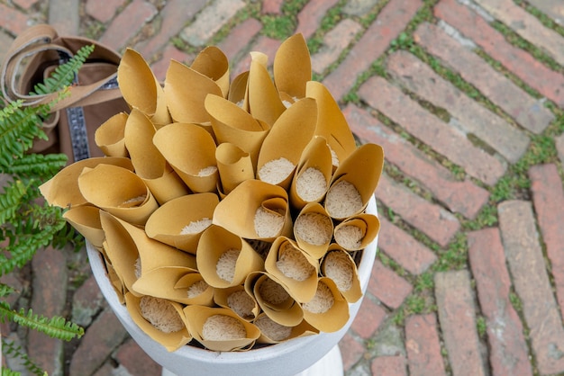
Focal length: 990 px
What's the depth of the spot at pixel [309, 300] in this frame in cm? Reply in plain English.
From the lens, the spot at pixel [309, 300] is about 111.0 cm away.
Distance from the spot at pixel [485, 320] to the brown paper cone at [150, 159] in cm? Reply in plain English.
The estimated distance from the spot at pixel [485, 320] to the brown paper cone at [150, 159] is 77.0 cm.
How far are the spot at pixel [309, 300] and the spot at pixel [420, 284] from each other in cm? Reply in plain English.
The spot at pixel [309, 300] and the spot at pixel [420, 284] are 65.1 cm apart.
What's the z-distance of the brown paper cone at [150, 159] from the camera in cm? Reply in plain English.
The scene depth at the brown paper cone at [150, 159] is 117.3 cm.
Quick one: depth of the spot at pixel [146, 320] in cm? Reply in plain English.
In this image, the depth of the spot at pixel [146, 320] is roughly 115.6 cm.
